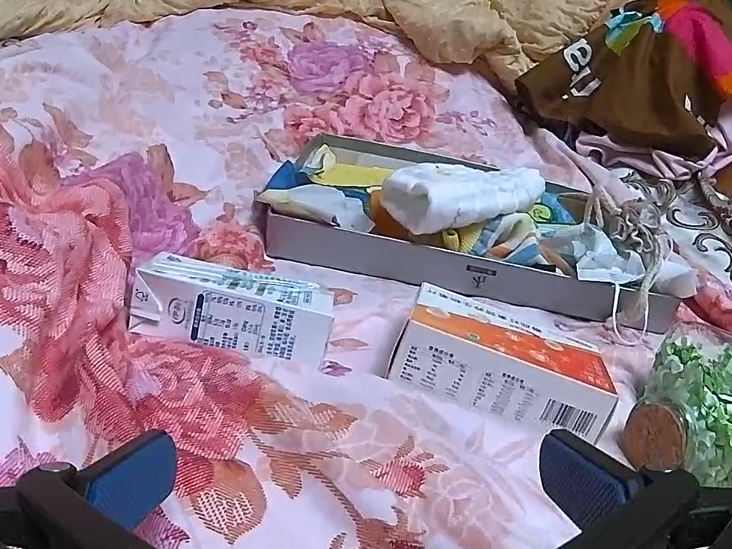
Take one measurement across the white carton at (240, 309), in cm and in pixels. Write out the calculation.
Real size ≈ 11.1 cm
Edges: (132, 289), (330, 326)
Size in pixels = √((330 − 132)² + (326 − 289)²) = 201 px
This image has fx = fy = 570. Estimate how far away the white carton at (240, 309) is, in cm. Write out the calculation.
Depth = focal length × real size ÷ size in pixels = 570 × 11.1 ÷ 201 = 31.5 cm
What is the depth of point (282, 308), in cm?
29.8
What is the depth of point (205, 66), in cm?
67.8
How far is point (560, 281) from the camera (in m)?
0.418
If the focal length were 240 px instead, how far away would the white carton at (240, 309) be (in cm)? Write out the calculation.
Depth = focal length × real size ÷ size in pixels = 240 × 11.1 ÷ 201 = 13.3 cm
